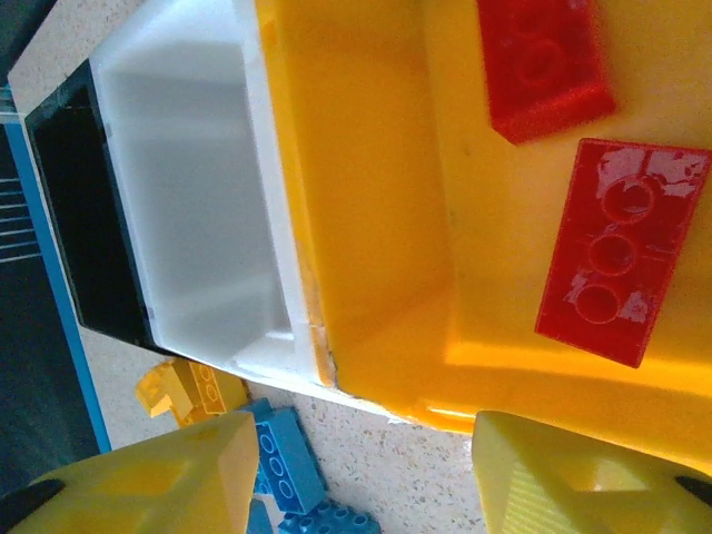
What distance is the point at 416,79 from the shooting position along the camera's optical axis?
16.4cm

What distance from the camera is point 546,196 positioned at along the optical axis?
0.509 feet

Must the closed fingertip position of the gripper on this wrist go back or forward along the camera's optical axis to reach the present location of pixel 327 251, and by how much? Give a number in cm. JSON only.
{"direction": "forward", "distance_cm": 3.8}

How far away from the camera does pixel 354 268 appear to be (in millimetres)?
140

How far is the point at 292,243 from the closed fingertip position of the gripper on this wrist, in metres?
0.06

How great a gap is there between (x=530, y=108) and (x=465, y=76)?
0.04 metres

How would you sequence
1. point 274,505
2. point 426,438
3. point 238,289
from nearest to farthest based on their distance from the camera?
point 426,438 → point 238,289 → point 274,505

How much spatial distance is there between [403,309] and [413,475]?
0.411 ft

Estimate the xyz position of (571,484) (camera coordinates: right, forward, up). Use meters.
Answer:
(0.035, 0.070, -0.035)

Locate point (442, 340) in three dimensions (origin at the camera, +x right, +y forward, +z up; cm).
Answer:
(3.5, 17.9, -2.9)

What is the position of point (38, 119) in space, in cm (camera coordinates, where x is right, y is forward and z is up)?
(-19.2, 25.9, 9.1)

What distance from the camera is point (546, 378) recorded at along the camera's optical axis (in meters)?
0.15

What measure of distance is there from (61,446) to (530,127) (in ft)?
2.59

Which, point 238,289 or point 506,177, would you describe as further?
point 238,289

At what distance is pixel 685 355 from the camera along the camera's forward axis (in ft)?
0.46

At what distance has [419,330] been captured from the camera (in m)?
0.17

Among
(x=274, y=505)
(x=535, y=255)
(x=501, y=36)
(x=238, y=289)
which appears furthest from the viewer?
(x=274, y=505)

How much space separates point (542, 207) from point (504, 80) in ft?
0.15

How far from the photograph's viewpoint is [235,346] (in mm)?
245

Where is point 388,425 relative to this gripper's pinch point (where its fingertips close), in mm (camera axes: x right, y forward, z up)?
(16, 146, -50)

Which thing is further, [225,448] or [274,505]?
[274,505]

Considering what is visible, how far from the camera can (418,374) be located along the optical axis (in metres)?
0.17

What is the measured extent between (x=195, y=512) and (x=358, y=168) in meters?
0.11

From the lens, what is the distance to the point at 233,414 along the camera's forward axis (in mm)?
87

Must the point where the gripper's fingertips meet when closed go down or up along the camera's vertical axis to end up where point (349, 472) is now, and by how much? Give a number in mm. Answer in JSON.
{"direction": "down", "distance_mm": 91}

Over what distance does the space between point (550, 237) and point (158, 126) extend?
186 millimetres
